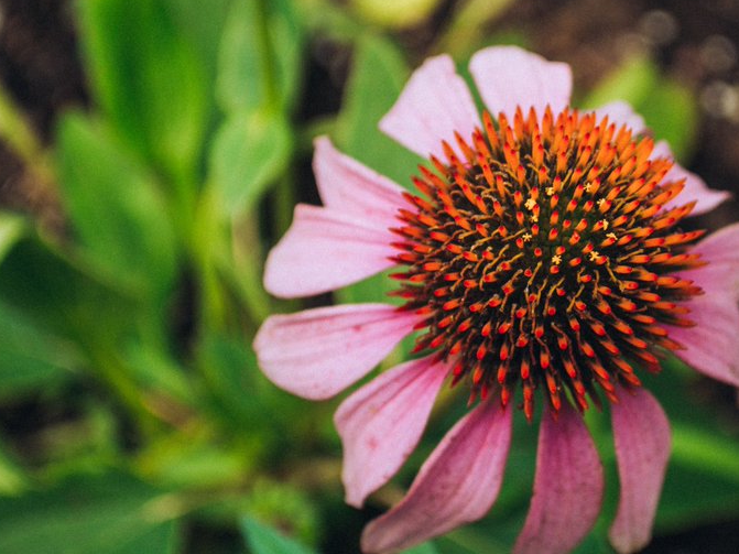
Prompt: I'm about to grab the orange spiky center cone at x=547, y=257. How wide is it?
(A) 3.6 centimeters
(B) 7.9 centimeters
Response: A

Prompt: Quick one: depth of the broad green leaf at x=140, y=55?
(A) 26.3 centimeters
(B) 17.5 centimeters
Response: A

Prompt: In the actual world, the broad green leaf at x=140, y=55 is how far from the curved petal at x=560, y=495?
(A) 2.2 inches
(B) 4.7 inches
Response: B

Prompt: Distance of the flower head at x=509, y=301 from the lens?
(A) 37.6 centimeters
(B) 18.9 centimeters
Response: B

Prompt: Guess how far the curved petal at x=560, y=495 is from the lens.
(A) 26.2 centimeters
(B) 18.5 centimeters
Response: B

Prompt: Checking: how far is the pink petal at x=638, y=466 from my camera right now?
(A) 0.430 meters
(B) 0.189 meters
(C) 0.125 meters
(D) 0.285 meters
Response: B

